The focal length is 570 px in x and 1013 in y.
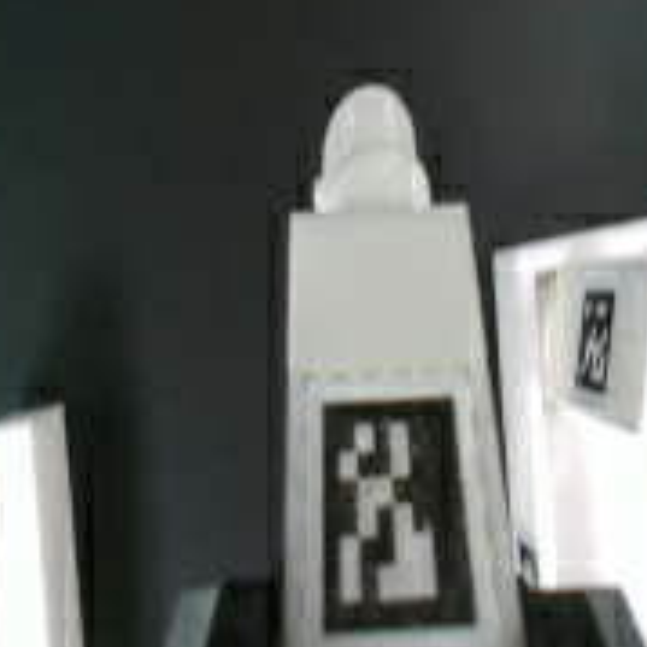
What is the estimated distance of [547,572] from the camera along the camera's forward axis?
0.735 ft

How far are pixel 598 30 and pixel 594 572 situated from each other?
13.9 centimetres

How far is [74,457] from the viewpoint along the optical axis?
252 millimetres

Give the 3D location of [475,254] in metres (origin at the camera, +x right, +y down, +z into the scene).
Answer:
(0.069, -0.018, 0.255)

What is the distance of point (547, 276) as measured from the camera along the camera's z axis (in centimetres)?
23.1

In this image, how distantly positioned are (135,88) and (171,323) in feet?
0.192

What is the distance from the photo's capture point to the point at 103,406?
0.828 ft

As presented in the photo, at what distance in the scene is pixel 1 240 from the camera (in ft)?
0.822

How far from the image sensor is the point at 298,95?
254mm

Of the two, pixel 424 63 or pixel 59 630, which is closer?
pixel 59 630

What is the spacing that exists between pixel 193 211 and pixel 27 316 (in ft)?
0.240

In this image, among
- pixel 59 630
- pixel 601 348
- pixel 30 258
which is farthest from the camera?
pixel 30 258

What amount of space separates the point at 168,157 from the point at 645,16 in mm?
219

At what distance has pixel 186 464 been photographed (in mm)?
253

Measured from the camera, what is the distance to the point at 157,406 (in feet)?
0.830

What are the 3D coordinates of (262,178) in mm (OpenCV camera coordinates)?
(-27, -36, 253)

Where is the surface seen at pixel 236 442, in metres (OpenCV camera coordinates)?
(-0.038, 0.029, 0.251)

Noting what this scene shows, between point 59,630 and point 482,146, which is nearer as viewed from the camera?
point 59,630

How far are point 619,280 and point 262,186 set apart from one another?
5.72 inches

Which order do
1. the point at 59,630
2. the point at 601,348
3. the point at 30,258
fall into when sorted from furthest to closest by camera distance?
the point at 30,258 > the point at 59,630 > the point at 601,348

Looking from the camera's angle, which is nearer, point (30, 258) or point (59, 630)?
point (59, 630)

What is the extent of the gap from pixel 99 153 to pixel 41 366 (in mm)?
56

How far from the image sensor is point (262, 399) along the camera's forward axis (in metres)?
0.251
